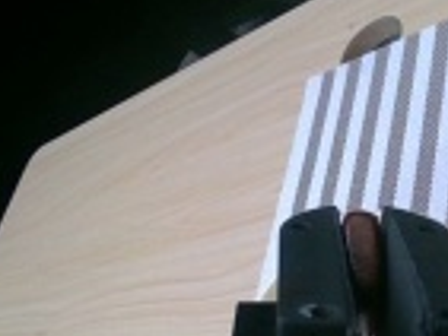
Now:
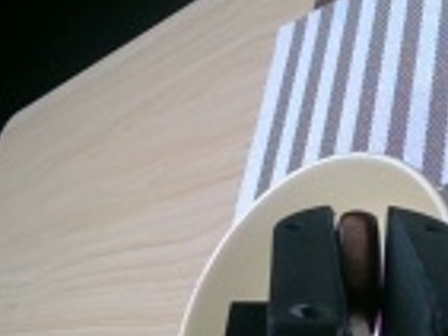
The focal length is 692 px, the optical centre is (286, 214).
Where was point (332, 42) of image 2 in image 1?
[359, 96]
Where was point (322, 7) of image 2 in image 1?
[349, 62]
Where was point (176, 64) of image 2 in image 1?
[206, 107]
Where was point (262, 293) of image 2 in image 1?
hidden
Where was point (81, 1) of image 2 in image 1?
[99, 34]
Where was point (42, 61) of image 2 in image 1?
[61, 91]
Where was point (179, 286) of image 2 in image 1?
[211, 320]
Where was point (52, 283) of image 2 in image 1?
[83, 313]
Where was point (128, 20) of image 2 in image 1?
[145, 53]
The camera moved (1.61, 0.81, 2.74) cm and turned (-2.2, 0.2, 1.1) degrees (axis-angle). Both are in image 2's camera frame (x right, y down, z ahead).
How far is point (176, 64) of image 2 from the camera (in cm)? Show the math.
Same point in image 1: (206, 107)
Lens distortion: small
Without the rotation = (206, 107) rotated by (2.2, -0.2, -1.1) degrees = (201, 81)
Shift in x = 201 − 176 = 25 px
Pixels from centre = 201 − 286 = -85 px
Depth = (focal length × move right − pixels from centre × move ahead) / shift = (692 × 1.61 − (-85) × 2.74) / 25 = (1114.12 − (-232.9)) / 25 = 1347.02 / 25 = 53.9 cm
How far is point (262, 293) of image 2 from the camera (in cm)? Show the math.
Same point in image 1: hidden, so can't triangulate
Depth by eye ≈ 26.2 cm
